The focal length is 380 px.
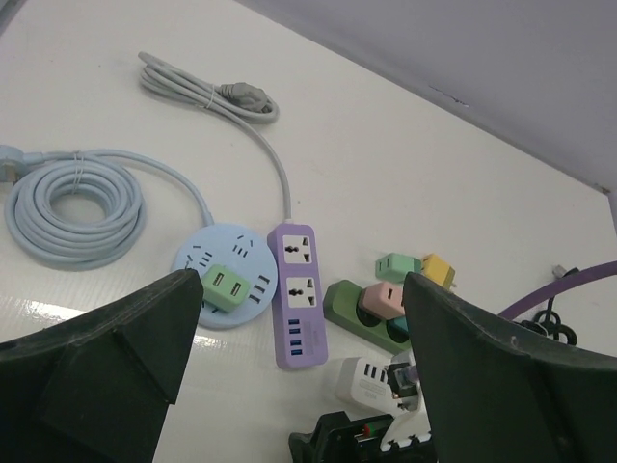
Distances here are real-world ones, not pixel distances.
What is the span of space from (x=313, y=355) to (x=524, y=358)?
0.352m

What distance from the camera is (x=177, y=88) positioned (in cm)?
43.8

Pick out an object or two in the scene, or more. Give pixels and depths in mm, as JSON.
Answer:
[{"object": "round blue socket hub", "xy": [198, 261], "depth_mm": 381}]

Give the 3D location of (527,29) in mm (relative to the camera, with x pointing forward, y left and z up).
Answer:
(574, -331, 317)

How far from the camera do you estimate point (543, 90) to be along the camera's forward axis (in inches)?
26.37

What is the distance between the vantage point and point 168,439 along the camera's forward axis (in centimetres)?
34.5

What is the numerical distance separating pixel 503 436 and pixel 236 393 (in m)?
0.355

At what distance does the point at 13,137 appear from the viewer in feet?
1.217

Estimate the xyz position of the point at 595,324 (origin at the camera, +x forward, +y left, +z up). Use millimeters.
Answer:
(676, -512, -162)

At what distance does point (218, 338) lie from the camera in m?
0.392

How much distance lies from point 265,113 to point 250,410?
34.5 cm

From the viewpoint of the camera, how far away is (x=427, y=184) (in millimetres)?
604

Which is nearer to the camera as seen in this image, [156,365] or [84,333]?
[84,333]

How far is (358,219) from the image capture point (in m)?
0.522

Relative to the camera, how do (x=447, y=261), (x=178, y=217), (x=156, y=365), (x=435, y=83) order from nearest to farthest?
(x=156, y=365) < (x=178, y=217) < (x=447, y=261) < (x=435, y=83)

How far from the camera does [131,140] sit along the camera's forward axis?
0.422m

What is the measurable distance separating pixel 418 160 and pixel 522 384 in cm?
59.0

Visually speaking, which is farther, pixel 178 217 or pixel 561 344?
pixel 178 217
